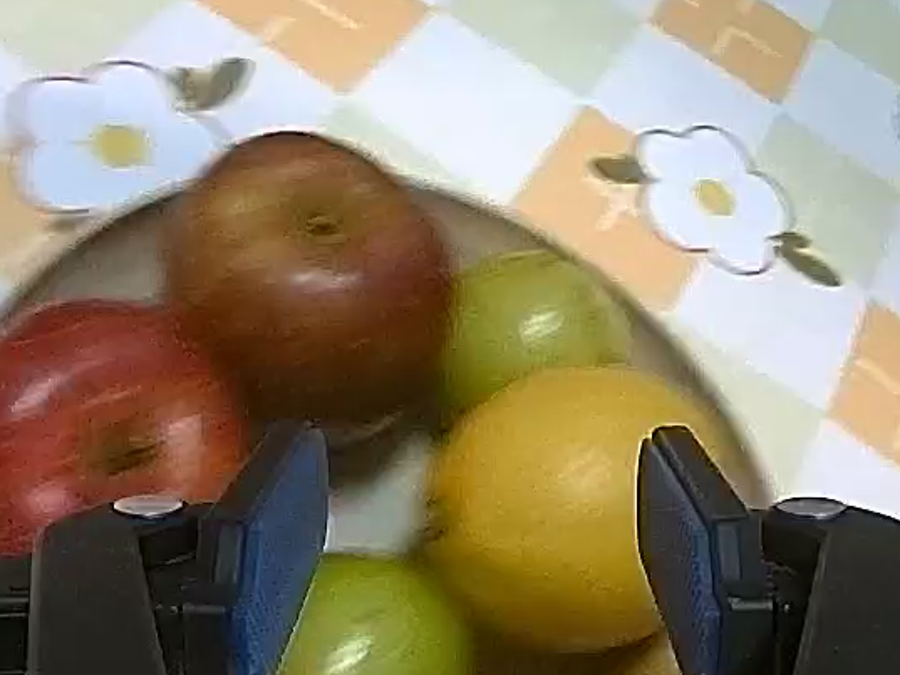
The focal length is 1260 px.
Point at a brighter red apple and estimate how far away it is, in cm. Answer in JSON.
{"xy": [67, 414], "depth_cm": 20.4}
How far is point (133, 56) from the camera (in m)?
0.336
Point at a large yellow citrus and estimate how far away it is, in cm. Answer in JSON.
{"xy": [557, 498], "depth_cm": 22.1}
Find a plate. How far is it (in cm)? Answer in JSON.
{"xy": [104, 248], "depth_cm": 26.6}
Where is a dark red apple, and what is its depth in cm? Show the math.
Pixel: (312, 277)
Edges: (161, 243), (452, 322)
Apparent size = √((452 - 161)² + (322 - 243)²) = 302 px
Physical size ≈ 6.2 cm
Distance = focal length · physical size / apparent size = 1260 · 6.2 / 302 = 25.9 cm
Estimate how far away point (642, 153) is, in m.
0.388
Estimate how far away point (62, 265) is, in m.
0.258
